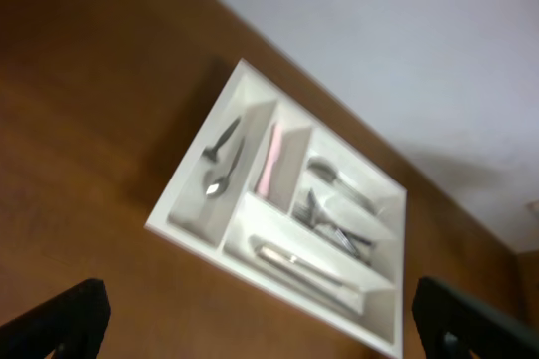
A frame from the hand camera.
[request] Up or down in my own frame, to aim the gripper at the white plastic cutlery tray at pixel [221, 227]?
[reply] down
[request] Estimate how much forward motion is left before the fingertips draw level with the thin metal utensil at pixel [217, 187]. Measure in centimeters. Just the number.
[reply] 34.2
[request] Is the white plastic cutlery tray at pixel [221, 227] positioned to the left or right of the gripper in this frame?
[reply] left
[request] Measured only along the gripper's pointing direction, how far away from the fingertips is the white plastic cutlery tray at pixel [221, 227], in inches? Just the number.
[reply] 10.9
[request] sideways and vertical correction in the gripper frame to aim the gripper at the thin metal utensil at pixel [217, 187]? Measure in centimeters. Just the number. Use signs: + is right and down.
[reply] -6.7, 14.2
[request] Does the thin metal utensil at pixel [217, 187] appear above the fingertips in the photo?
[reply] yes
